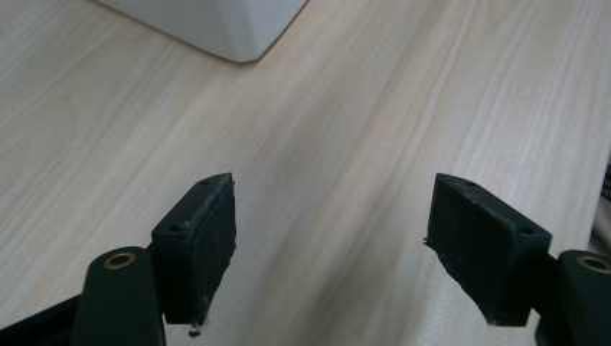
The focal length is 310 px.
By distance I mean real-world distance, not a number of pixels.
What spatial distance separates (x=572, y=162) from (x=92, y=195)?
224mm

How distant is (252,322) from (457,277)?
0.264 feet

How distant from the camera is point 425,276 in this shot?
0.13m

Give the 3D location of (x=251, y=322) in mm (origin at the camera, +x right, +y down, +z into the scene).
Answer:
(-22, 60, 125)

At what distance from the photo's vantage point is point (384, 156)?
148 millimetres

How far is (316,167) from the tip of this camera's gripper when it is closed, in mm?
35

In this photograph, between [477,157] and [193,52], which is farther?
[193,52]

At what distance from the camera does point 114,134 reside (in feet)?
0.51

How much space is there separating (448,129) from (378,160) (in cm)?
3.9

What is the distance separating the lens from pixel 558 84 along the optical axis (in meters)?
0.16

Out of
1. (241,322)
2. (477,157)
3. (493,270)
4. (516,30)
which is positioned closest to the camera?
(493,270)

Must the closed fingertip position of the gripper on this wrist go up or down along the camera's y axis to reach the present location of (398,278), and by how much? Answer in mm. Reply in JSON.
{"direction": "down", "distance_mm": 36}

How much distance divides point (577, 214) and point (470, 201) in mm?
94

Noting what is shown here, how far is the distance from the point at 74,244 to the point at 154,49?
10.8 cm

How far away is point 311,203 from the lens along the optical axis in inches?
5.55

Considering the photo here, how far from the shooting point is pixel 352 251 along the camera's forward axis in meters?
0.13

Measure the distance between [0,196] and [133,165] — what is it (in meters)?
0.06

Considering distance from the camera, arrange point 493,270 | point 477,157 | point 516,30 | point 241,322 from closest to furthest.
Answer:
point 493,270, point 241,322, point 477,157, point 516,30

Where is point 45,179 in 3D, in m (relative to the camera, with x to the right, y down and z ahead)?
(-0.125, 0.003, 0.149)

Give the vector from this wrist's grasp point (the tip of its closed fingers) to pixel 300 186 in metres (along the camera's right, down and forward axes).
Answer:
(-0.012, -0.001, 0.030)

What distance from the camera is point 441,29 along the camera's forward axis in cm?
17.2

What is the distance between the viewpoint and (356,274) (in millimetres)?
130

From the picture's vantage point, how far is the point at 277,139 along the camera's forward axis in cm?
15.2

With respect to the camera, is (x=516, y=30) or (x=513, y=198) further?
(x=516, y=30)

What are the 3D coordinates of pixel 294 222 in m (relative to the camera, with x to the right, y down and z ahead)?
(-0.005, 0.022, 0.138)

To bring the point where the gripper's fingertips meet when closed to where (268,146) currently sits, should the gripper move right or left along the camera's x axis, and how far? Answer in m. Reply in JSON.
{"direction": "left", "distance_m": 0.027}

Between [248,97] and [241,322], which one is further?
[248,97]
